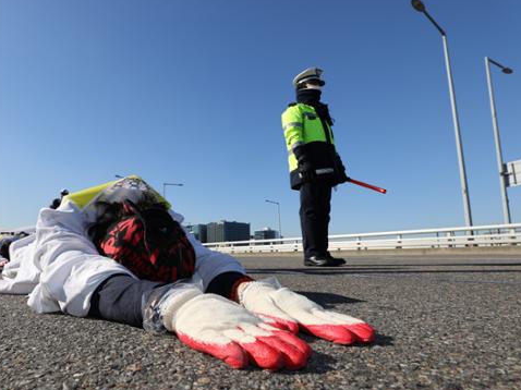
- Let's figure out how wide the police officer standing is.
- 1.7ft
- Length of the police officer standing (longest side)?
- 6.5ft
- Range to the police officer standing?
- 14.1ft
